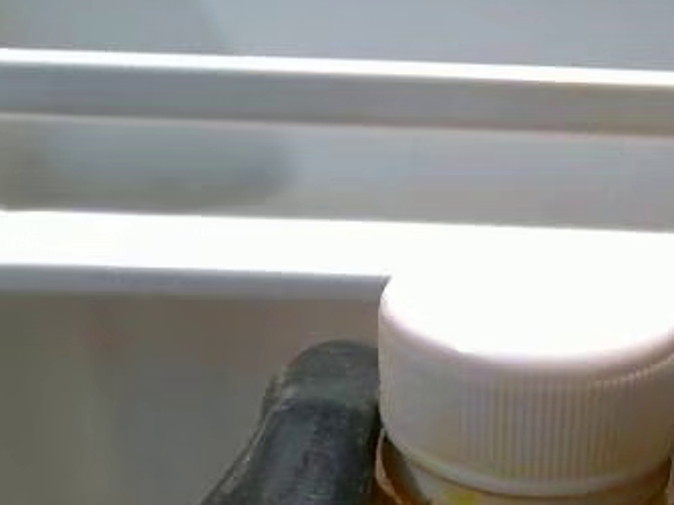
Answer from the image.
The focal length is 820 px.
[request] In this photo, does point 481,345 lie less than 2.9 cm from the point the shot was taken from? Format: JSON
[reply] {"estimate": false}
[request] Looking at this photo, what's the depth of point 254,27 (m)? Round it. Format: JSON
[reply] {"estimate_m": 0.26}
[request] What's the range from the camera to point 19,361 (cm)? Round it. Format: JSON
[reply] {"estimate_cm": 26}
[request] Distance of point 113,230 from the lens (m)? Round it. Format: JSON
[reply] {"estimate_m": 0.23}
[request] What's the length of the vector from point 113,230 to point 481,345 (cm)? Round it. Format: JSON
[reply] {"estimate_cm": 19}
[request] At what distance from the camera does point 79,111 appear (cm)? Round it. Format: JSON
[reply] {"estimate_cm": 22}
